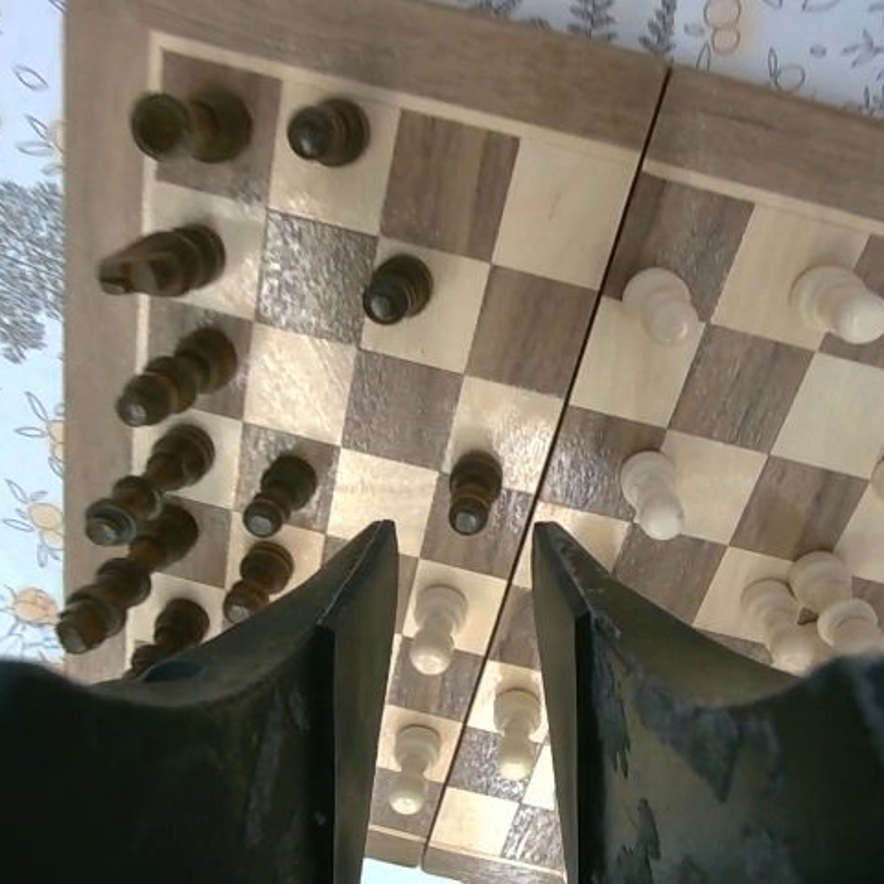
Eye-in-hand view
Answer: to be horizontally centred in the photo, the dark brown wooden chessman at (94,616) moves right.
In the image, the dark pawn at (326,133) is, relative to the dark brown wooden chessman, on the right.
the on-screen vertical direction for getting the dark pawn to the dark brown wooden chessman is down
